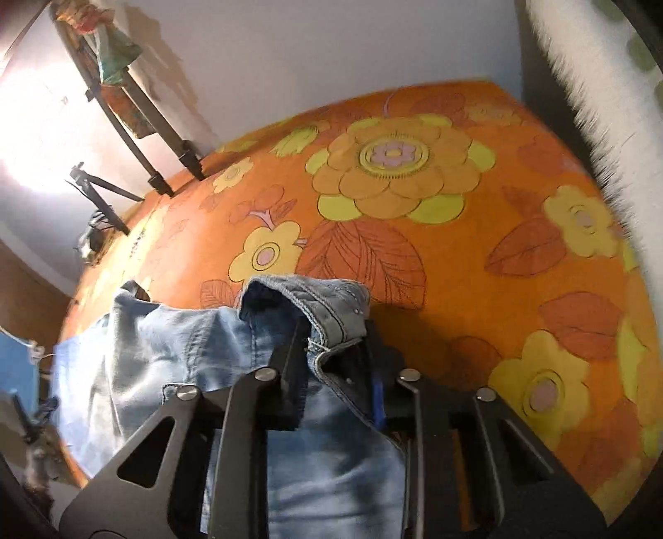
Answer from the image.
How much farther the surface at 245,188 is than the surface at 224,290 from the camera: eight centimetres.
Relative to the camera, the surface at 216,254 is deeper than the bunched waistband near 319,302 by twelve centimetres.
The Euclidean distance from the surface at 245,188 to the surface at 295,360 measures twenty-four centimetres.
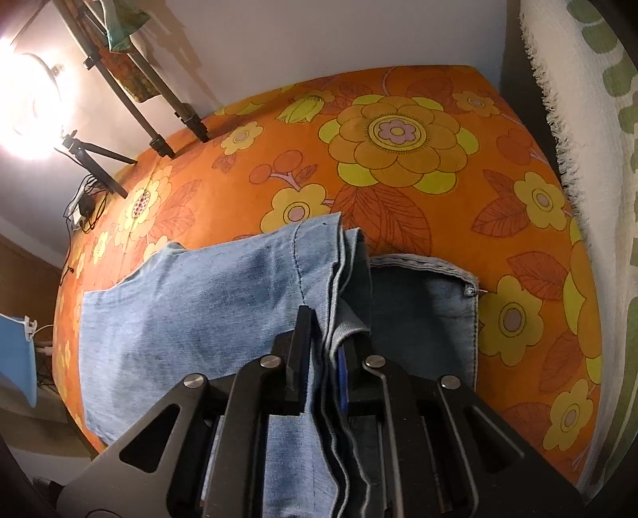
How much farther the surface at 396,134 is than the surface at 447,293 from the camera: ten centimetres.
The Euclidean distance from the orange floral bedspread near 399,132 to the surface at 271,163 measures fifteen centimetres.
